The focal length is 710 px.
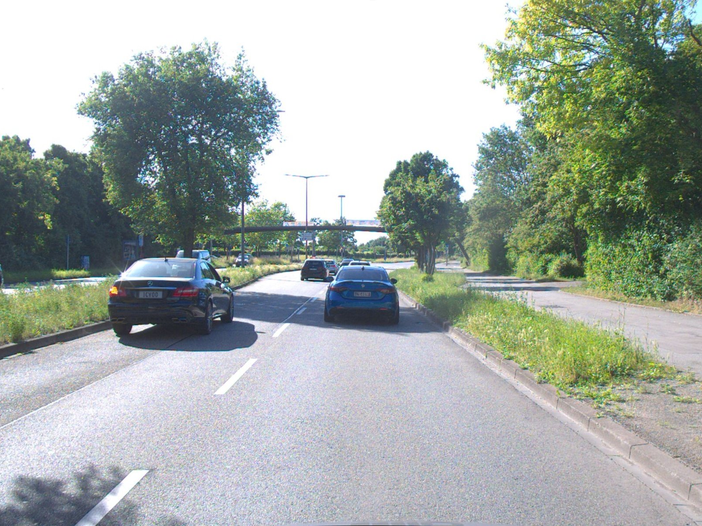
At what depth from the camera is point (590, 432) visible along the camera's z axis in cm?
647

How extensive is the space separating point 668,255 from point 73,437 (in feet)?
59.4

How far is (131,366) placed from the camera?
10.1 m

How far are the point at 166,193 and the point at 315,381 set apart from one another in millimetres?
20450

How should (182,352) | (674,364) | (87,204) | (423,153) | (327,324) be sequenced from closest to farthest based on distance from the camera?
(674,364) < (182,352) < (327,324) < (87,204) < (423,153)

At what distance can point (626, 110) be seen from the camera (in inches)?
712

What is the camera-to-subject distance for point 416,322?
18.5m

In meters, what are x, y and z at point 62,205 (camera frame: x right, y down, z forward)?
(-27.12, -5.15, 67.51)

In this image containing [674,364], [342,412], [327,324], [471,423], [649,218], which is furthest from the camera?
[649,218]

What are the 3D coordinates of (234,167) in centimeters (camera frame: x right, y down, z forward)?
(-488, -380, 2976)

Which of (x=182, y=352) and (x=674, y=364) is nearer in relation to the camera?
(x=674, y=364)

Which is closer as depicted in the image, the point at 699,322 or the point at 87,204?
the point at 699,322

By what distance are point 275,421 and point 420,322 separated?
39.6 feet

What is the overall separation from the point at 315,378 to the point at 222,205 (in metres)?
24.1

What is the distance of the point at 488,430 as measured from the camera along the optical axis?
6.51 meters

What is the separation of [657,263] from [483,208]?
49.5m

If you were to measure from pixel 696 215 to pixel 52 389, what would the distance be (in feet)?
57.5

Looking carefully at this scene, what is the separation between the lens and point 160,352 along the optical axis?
1159cm

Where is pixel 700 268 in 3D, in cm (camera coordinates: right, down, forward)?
(905, 12, 1810)

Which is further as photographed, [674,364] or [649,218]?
[649,218]

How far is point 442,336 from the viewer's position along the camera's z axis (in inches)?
584

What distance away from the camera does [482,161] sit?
6786 cm

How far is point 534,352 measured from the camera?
1012 centimetres
